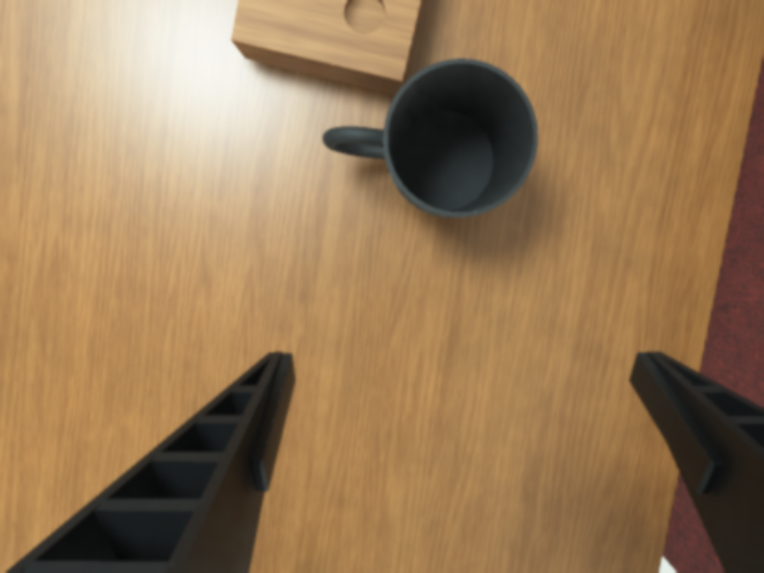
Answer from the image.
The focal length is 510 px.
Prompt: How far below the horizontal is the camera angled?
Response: 85°

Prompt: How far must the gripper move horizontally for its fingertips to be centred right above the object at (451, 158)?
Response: 8.6 cm

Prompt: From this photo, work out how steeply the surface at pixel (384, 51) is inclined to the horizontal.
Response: 0°

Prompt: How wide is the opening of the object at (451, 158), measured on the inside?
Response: 8.3 cm

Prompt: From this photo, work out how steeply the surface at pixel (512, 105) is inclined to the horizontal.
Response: 88°

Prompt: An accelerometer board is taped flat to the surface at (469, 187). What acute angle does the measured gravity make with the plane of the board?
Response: 90°

